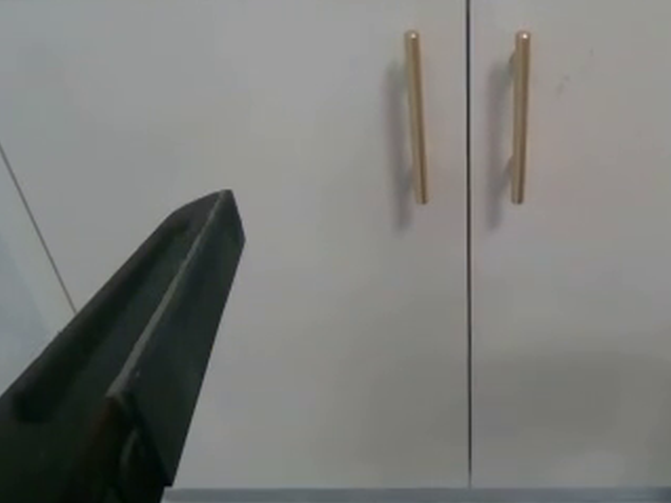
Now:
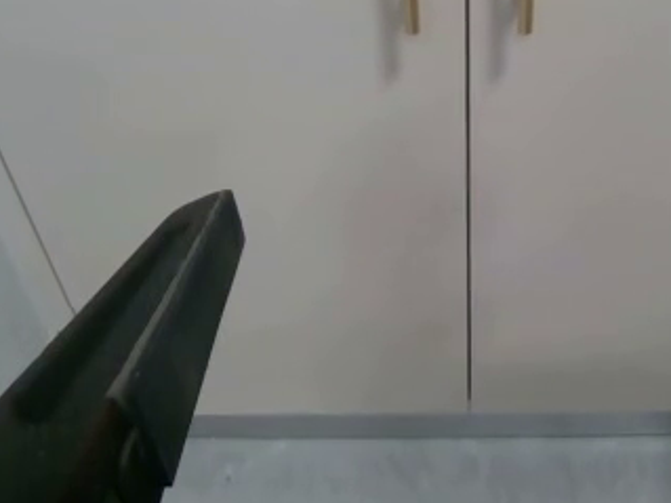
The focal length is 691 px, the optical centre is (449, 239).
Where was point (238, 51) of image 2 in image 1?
[270, 207]
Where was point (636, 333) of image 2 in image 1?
[618, 422]
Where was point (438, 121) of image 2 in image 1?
[442, 259]
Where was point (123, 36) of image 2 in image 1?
[170, 195]
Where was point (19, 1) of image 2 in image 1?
[82, 168]
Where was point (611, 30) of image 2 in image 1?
[592, 191]
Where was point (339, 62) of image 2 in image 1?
[357, 214]
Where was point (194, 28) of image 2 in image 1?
[232, 189]
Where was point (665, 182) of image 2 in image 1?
[642, 305]
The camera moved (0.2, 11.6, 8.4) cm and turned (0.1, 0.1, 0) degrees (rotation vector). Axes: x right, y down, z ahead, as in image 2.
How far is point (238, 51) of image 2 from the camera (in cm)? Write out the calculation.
Match in image 1: (270, 207)
Lens distortion: small
Corrected for the turn = (270, 207) rotated by (-0.1, -0.1, 0) degrees = (269, 208)
Disparity in y = 208 - 51 = 157 px
Pixels from centre = 208 - 239 = -31 px
Depth = (focal length * move down - pixels from centre * move ahead) / disparity = (691 * 11.6 - (-31) * 8.4) / 157 = (8015.6 - (-260.4)) / 157 = 8276 / 157 = 52.7 cm
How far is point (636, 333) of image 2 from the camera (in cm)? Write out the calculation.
Match in image 1: (618, 422)
Lens distortion: small
Corrected for the turn = (618, 422) rotated by (-0.1, -0.1, 0) degrees = (617, 423)
Disparity in y = 423 - 333 = 90 px
Pixels from centre = 423 - 239 = 184 px
Depth = (focal length * move down - pixels from centre * move ahead) / disparity = (691 * 11.6 - 184 * 8.4) / 90 = (8015.6 - 1545.6) / 90 = 6470 / 90 = 71.9 cm
